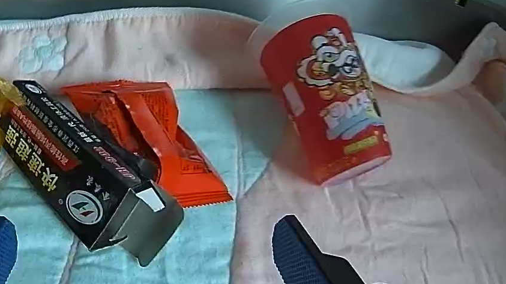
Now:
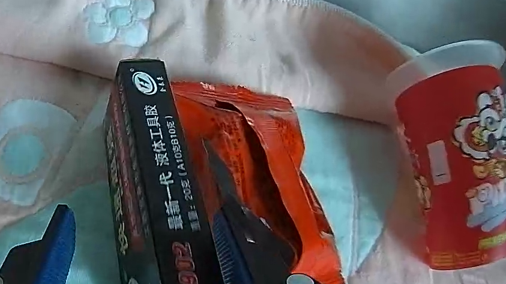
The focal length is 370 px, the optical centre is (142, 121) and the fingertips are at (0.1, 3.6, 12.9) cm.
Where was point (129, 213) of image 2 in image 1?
[54, 155]
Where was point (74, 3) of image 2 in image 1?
[12, 50]
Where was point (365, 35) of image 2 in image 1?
[234, 24]
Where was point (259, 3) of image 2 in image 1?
[143, 21]
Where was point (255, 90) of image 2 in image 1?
[138, 80]
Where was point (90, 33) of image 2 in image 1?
[24, 67]
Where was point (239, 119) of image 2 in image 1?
[113, 97]
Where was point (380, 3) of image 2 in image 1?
out of view
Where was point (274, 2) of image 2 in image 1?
[154, 19]
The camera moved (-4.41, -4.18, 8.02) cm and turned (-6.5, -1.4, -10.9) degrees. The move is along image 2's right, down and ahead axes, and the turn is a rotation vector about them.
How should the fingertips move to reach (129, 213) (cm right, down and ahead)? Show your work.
In image 1: (54, 155)
Lens distortion: small
With the camera's turn undone = (54, 155) rotated by (6.5, 1.4, 10.9) degrees = (63, 97)
Parallax in y = 97 − 213 = -116 px
Pixels from centre = 97 − 121 = -24 px
Depth = (focal length × move down − pixels from centre × move ahead) ÷ parallax = (370 × (-4.18) − (-24) × 8.02) ÷ (-116) = (-1546.6 − (-192.48)) ÷ (-116) = -1354.12 ÷ (-116) = 11.7 cm
Right of the camera = (x − centre x) × depth ÷ focal length = (129 − 142) × 11.7 ÷ 370 = -0.4 cm
Down from the camera = (y − centre y) × depth ÷ focal length = (213 − 121) × 11.7 ÷ 370 = 2.9 cm
From the fingertips = (right, down, depth) − fingertips = (-0.4, 2.9, 11.7) − (0.1, 3.6, 12.9) = (-0.5, -0.7, -1.2) cm
Would closing now pinch that exact spot? yes
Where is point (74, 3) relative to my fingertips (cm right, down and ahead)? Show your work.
In image 1: (12, 50)
Lens distortion: too large to triangulate
Depth by eye ≈ 19.4 cm
Right of the camera ≈ -3.7 cm
Down from the camera ≈ -6.5 cm
From the fingertips = (right, down, depth) − fingertips = (-3.7, -6.5, 19.4) − (0.1, 3.6, 12.9) = (-3.8, -10.1, 6.5) cm
Would closing now pinch that exact spot? no
